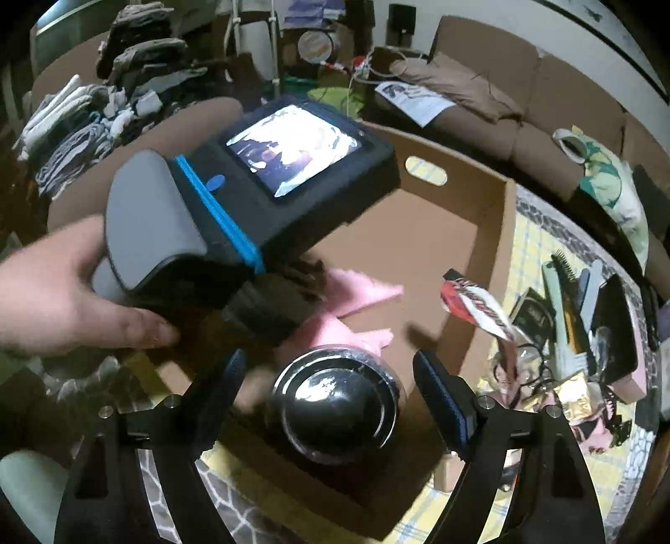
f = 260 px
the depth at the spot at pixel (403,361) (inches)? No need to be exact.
8

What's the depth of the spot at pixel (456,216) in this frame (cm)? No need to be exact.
32

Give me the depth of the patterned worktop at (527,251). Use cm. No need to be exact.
30

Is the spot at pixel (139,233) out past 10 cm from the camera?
No

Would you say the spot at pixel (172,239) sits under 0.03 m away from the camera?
No

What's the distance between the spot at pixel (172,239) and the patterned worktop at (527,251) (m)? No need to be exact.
0.41

